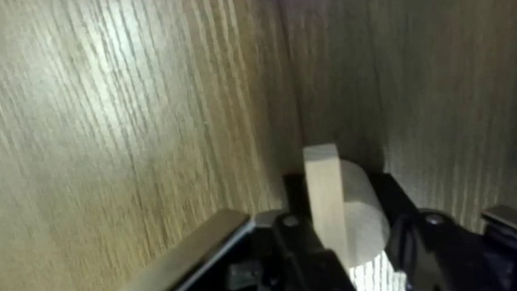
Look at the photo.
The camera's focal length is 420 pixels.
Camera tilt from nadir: 26 deg
